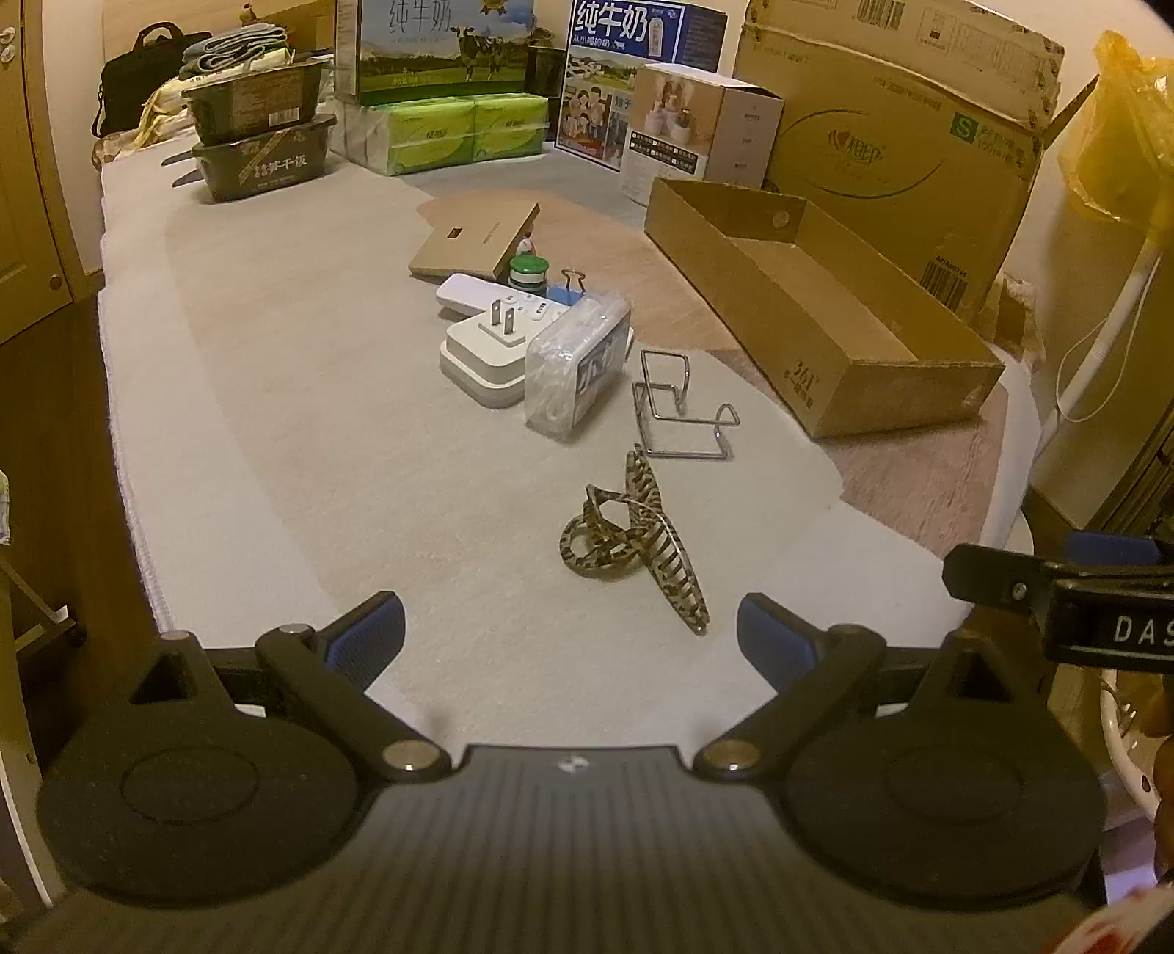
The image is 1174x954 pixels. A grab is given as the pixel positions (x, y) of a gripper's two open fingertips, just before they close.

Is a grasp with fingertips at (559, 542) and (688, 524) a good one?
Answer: Yes

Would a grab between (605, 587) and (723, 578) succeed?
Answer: No

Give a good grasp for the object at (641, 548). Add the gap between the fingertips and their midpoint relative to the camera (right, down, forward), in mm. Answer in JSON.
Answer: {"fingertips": [[555, 541], [693, 525]], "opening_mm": 72, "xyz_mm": [27, 34, 268]}

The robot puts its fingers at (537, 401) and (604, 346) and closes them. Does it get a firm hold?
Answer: No

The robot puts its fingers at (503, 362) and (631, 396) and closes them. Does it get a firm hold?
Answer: Yes

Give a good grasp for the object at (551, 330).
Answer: [[509, 359], [653, 368]]

